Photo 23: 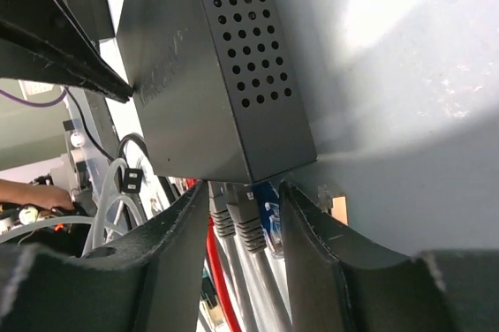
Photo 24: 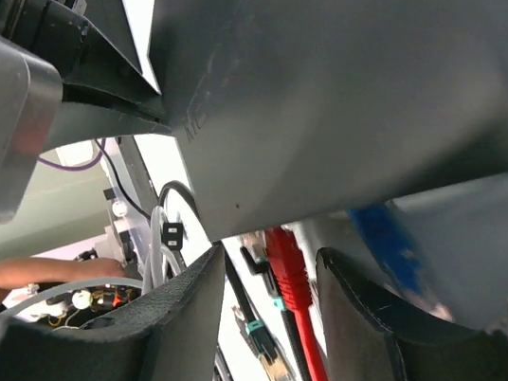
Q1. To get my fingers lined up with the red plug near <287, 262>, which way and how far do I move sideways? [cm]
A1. 0.6 to the right

